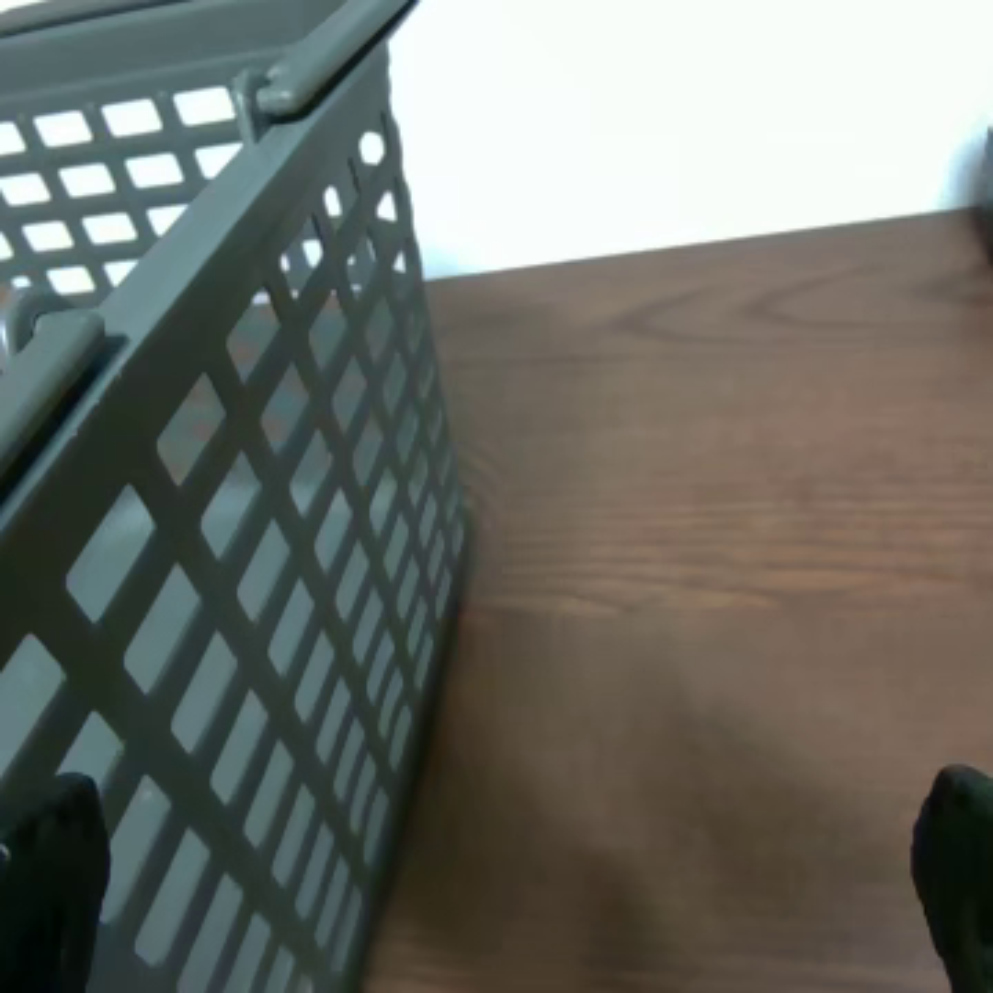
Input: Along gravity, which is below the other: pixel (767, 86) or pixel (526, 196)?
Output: Pixel (526, 196).
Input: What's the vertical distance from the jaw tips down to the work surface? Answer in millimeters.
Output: ~253 mm.
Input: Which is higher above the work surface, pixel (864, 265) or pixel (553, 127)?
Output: Pixel (553, 127).
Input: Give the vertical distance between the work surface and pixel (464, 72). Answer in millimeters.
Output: ~142 mm.
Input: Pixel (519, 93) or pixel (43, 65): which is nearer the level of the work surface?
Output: Pixel (519, 93).
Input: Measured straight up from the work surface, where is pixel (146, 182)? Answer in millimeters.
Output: ~199 mm.
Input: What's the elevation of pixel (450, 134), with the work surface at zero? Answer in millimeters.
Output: ~103 mm.
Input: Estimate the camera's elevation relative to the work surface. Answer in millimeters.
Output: ~341 mm.
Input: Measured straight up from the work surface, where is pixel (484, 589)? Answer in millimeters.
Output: ~0 mm.
